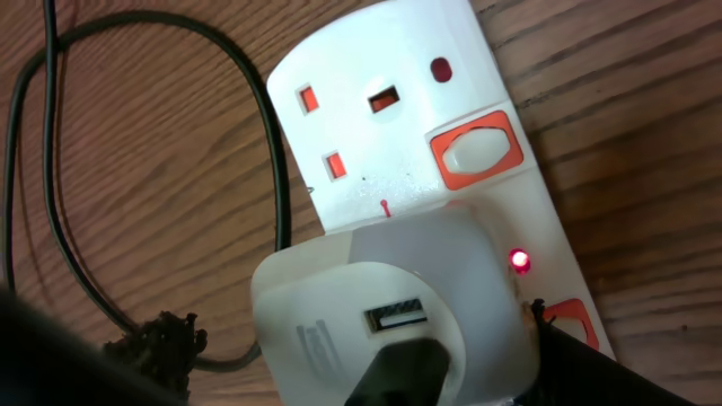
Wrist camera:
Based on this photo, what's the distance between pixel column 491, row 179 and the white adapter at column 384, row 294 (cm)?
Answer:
4.4 centimeters
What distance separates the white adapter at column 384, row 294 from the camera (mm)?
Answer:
The camera is 75 millimeters from the white adapter at column 384, row 294.
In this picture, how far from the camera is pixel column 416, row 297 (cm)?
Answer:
The depth is 7.2 centimeters.
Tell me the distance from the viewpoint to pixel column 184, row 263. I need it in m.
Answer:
Somewhere near 0.185 meters.
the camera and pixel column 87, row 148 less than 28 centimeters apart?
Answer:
Yes
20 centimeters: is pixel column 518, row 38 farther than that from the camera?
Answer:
No
